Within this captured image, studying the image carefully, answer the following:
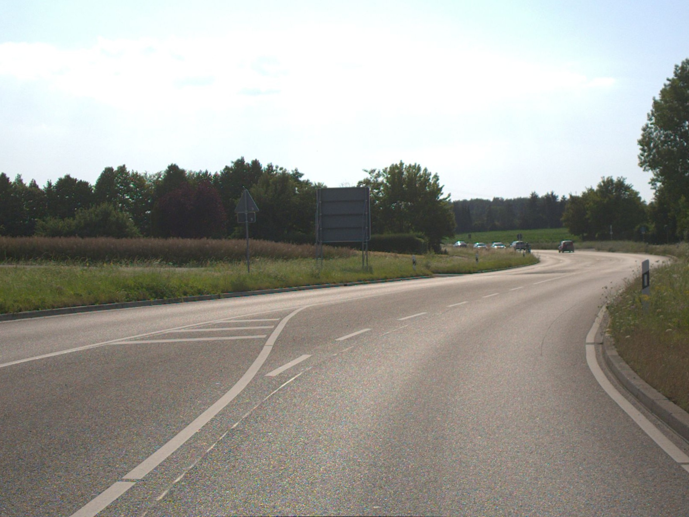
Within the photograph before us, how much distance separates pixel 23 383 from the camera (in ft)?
50.2

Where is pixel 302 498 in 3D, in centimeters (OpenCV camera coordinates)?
(-25, 141, 876)

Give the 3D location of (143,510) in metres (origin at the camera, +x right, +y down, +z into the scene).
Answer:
(-1.13, 1.41, 8.30)

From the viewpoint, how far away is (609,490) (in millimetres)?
9137

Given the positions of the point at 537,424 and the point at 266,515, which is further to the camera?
the point at 537,424

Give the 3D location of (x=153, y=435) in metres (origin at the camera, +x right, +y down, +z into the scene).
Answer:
(-1.47, 1.35, 11.34)

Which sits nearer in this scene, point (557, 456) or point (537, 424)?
point (557, 456)

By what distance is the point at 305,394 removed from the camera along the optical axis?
1468 cm

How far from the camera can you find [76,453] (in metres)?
10.4

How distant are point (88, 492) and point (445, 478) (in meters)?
2.28

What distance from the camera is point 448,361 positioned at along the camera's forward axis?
732 inches

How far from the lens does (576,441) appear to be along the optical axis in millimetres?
11397

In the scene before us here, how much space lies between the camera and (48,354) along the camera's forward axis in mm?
19111

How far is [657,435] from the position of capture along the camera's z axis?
11678 millimetres

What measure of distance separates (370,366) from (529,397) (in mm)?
3663

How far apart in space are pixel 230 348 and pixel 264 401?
6.65 metres

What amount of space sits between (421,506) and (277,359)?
411 inches

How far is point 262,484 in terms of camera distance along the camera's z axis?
922 centimetres

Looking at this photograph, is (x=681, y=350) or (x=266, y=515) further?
(x=681, y=350)

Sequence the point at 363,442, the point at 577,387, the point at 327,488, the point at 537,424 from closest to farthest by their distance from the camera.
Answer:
the point at 327,488 → the point at 363,442 → the point at 537,424 → the point at 577,387

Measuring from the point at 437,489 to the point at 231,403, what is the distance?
4.86 meters

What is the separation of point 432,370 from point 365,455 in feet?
22.7

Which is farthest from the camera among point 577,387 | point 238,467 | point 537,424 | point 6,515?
point 577,387
